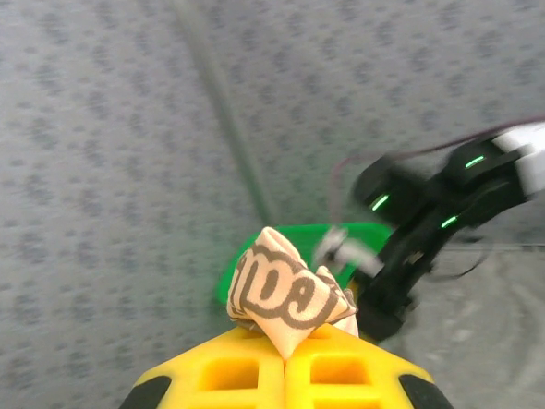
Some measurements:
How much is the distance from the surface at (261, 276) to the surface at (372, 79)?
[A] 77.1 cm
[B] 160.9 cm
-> A
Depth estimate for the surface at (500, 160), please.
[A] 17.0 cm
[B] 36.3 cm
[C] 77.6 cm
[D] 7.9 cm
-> B
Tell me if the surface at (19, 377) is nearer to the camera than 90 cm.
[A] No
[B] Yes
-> B
